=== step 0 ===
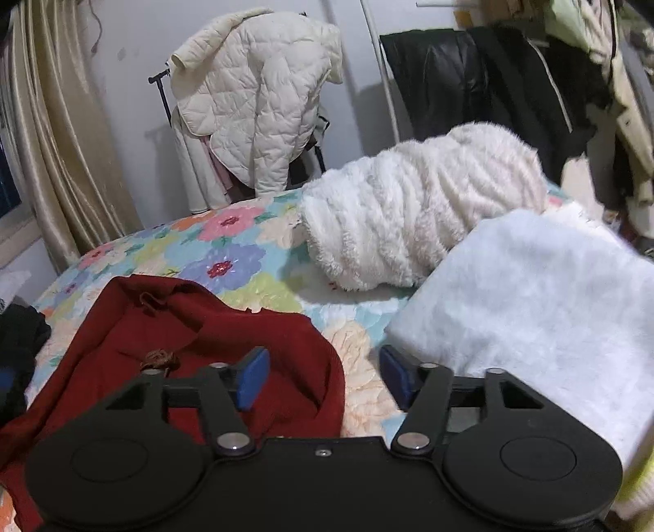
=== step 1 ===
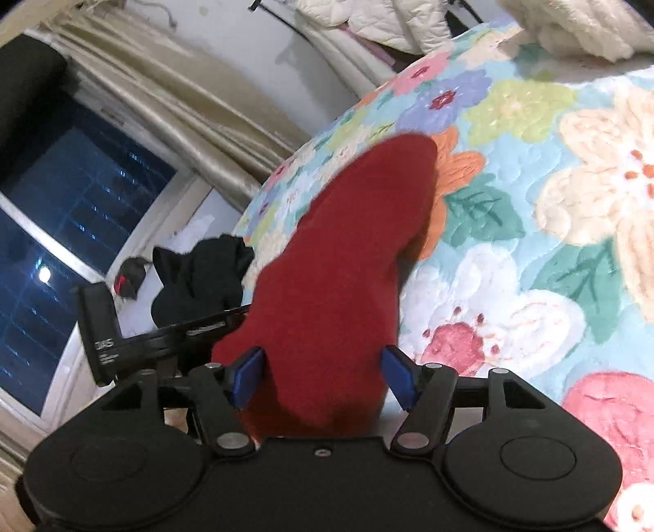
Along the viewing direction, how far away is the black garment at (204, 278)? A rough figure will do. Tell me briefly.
Roughly 0.53 m.
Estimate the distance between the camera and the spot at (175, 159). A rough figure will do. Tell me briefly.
It's about 1.27 m away.
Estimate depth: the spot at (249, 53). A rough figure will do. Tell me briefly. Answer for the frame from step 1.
Estimated at 1.19 m.
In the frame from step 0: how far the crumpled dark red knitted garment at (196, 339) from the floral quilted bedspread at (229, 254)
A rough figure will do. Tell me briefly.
About 0.24 m apart.
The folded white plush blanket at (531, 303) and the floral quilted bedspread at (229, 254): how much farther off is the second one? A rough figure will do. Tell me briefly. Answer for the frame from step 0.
About 0.35 m.
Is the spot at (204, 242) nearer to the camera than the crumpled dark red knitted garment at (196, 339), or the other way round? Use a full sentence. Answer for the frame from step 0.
The crumpled dark red knitted garment at (196, 339) is in front.
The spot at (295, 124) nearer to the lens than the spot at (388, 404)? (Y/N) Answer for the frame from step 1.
N
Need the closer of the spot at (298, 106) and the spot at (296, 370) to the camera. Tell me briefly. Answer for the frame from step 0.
The spot at (296, 370).
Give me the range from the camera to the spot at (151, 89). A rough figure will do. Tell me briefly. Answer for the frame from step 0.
Looks like 1.09 m.
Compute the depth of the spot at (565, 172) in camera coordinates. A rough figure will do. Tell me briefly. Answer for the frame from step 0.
Maybe 0.65 m.
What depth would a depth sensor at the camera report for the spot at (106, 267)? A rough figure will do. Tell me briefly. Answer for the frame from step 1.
Roughly 1.22 m from the viewpoint.
